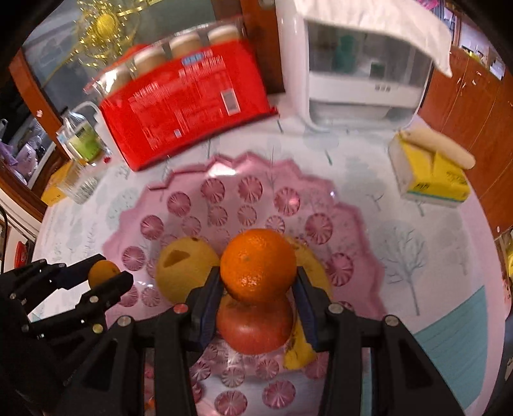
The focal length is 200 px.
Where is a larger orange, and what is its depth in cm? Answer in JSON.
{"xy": [258, 264], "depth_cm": 10.0}
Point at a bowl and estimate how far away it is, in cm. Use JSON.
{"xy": [224, 189], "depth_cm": 21.7}
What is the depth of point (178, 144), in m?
0.296
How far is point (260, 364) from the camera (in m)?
0.147
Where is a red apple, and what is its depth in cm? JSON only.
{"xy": [254, 328], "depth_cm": 13.1}
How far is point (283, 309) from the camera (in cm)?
13.8
